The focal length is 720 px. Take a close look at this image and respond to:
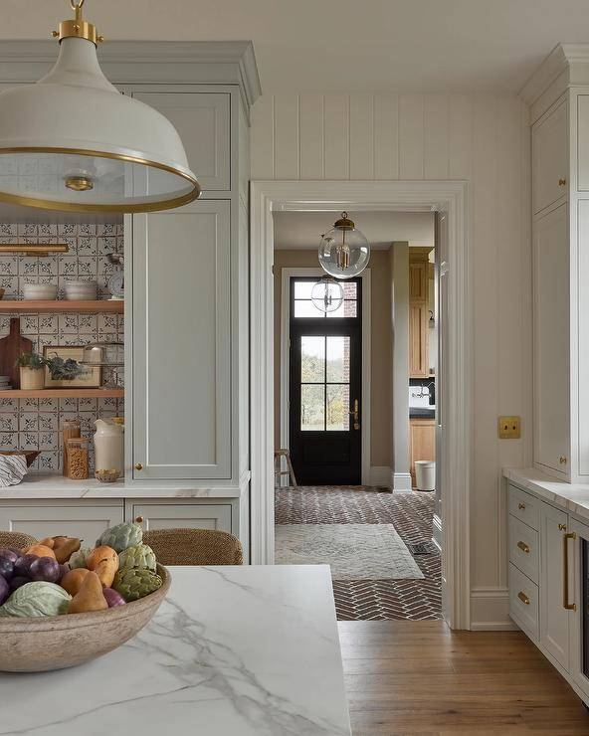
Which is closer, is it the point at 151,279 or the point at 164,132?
the point at 164,132

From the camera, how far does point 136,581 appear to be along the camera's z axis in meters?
1.38

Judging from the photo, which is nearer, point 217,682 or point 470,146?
point 217,682

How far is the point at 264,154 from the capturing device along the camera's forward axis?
3.71 metres

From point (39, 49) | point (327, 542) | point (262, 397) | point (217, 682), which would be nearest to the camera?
point (217, 682)

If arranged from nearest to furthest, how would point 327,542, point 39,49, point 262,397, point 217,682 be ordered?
point 217,682
point 39,49
point 262,397
point 327,542

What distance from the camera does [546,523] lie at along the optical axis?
10.3 ft

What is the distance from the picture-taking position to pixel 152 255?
10.5ft

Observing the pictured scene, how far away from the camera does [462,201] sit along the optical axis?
3.71 m

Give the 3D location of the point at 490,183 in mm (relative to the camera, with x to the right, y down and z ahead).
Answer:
(1021, -959, 3725)

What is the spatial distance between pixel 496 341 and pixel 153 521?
1.94 metres

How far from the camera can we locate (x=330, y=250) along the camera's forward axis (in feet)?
15.7

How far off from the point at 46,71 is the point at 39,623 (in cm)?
272

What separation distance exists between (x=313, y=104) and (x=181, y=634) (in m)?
2.92

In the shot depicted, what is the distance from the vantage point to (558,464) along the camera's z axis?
11.0ft

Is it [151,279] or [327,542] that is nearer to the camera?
[151,279]

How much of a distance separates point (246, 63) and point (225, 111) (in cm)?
24

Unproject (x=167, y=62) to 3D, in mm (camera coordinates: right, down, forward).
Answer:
(-564, -1359, 3186)

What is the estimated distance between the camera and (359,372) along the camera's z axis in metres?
8.66

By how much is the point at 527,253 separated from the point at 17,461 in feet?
8.94

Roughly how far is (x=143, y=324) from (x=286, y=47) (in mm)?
1382

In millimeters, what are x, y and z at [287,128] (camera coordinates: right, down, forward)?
(-39, -1236, 3703)

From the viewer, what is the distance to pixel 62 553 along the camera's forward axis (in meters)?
1.57
